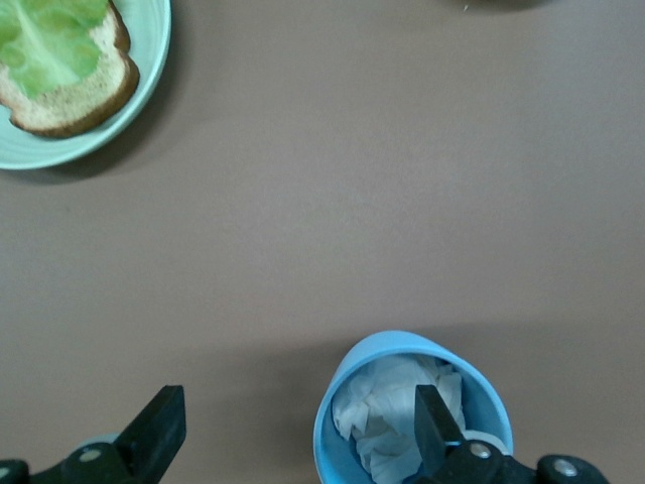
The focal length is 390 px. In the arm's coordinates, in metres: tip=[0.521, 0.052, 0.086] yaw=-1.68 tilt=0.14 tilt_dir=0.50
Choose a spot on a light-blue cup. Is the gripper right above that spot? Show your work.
Light-blue cup: pixel (339, 466)
Where the gripper would land: (322, 343)
Gap right in the image ≈ 0.014 m
Gap up in the image ≈ -0.043 m
Image right, in the arm's axes = (cos(yaw), sin(yaw)) = (cos(-1.68), sin(-1.68)) = (-0.109, -0.994)
Image up, in the arm's axes = (-sin(yaw), cos(yaw)) = (0.994, -0.109)
Move = gap right × image right + gap up × image up = 0.014 × (-0.109, -0.994) + (-0.043) × (0.994, -0.109) = (-0.044, -0.009) m
Target = tip + move = (0.521, 0.052) + (-0.044, -0.009) = (0.477, 0.043) m
Length of the move = √((-0.044)² + (-0.009)²) = 0.045 m
Lined up (within 0.02 m)? 0.045 ≥ 0.02, so no
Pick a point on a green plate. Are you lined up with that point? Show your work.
Green plate: pixel (146, 17)
Where the gripper would land: (322, 343)
Gap right in the image ≈ -0.122 m
Gap up in the image ≈ 0.230 m
Image right, in the arm's axes = (cos(yaw), sin(yaw)) = (cos(-1.68), sin(-1.68)) = (-0.109, -0.994)
Image up, in the arm's axes = (-sin(yaw), cos(yaw)) = (0.994, -0.109)
Move = gap right × image right + gap up × image up = -0.122 × (-0.109, -0.994) + 0.230 × (0.994, -0.109) = (0.242, 0.096) m
Target = tip + move = (0.521, 0.052) + (0.242, 0.096) = (0.763, 0.148) m
Length of the move = √(0.242² + 0.096²) = 0.260 m
Lined up (within 0.02 m)? 0.260 ≥ 0.02, so no
